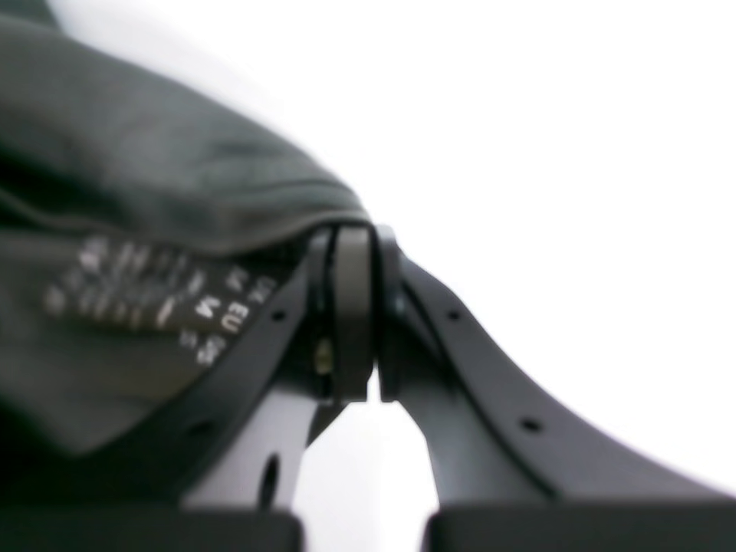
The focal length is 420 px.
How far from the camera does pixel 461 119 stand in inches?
6.78

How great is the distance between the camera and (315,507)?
181 mm

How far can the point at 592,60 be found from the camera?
0.180 m

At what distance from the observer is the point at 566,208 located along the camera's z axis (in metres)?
0.186

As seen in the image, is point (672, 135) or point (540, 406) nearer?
point (540, 406)

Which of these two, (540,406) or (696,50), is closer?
(540,406)

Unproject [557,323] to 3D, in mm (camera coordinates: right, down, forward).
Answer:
(87, 22, 192)

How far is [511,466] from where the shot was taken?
5.4cm

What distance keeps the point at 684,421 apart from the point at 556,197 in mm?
137

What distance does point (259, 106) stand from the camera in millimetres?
156

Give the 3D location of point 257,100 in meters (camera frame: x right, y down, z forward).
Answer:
(-0.041, -0.065, 0.156)

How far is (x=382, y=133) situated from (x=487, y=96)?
0.156 feet

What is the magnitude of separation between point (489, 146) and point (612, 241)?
0.074m

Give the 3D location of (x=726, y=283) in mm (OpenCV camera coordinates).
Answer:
(179, 4, 208)

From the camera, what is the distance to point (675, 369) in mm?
208

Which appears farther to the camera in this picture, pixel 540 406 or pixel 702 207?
pixel 702 207

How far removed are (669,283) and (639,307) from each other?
0.020 metres

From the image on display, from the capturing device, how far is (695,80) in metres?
0.191

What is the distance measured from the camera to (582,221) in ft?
0.618

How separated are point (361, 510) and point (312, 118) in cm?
16.7

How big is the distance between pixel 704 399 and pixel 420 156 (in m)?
0.192
